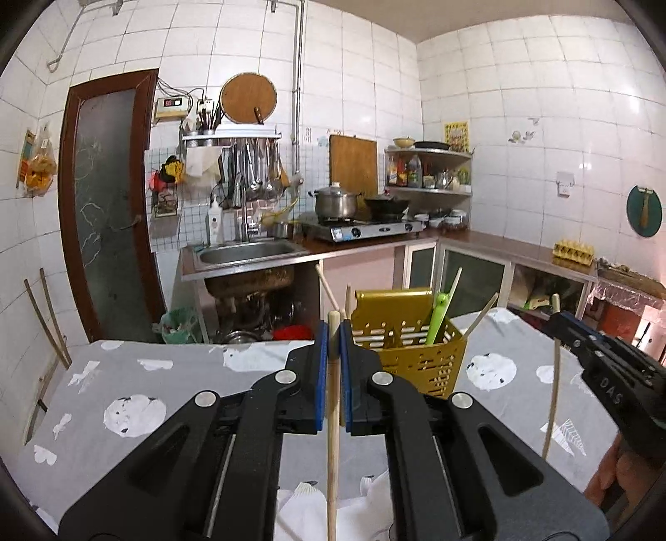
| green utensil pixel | x=438, y=316 |
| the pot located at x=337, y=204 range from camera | 4.5 ft |
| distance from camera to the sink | 4.1 ft |
